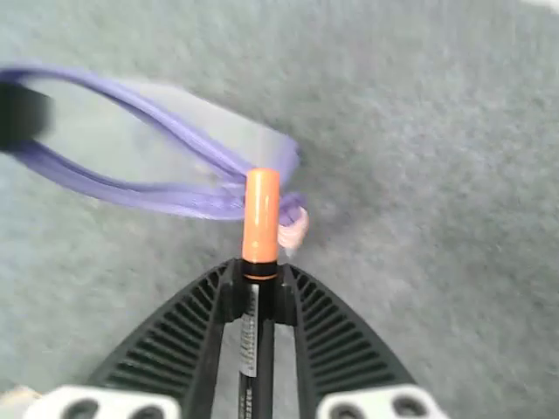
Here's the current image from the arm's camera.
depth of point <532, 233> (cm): 33.0
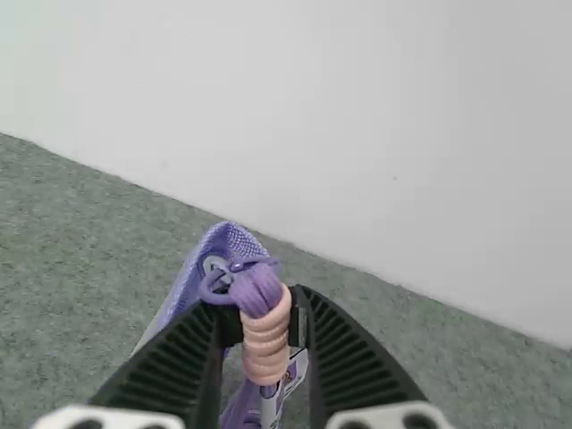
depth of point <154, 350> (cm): 9.0
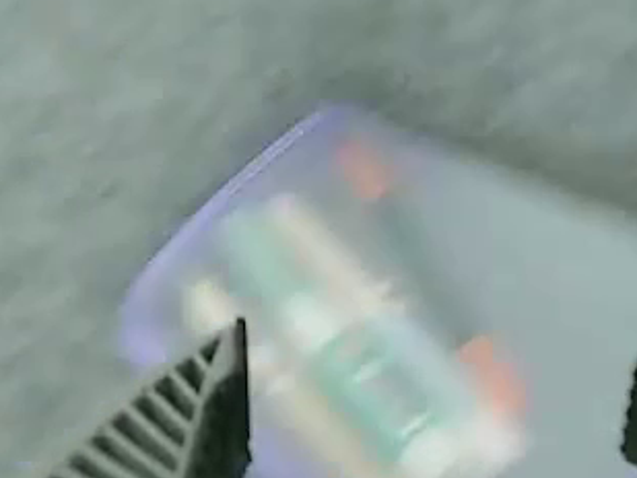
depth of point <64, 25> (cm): 37.7
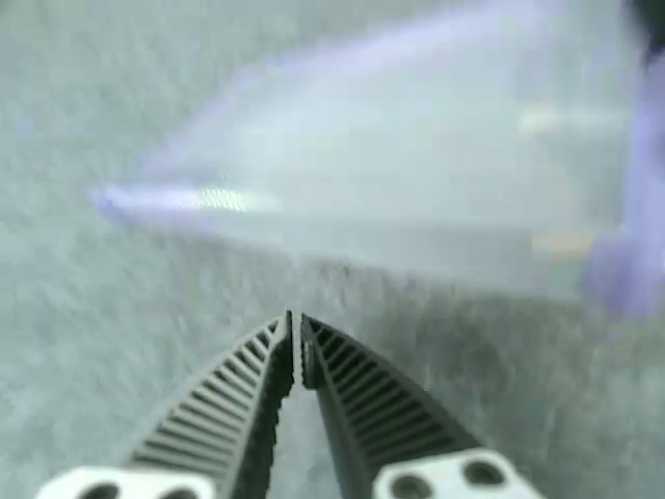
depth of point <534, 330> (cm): 19.7
